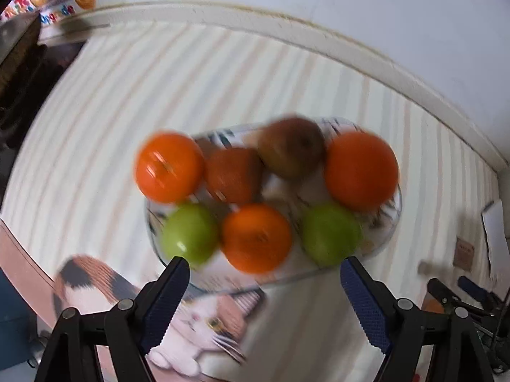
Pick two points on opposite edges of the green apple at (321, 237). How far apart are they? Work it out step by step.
Physical size ≈ 5.4 cm
Endpoints: (305, 250), (353, 214)
Size in the image = sqrt((353 - 305)^2 + (250 - 214)^2) = 60 px
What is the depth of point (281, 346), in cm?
20.6
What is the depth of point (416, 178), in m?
0.268
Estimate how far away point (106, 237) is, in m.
0.211
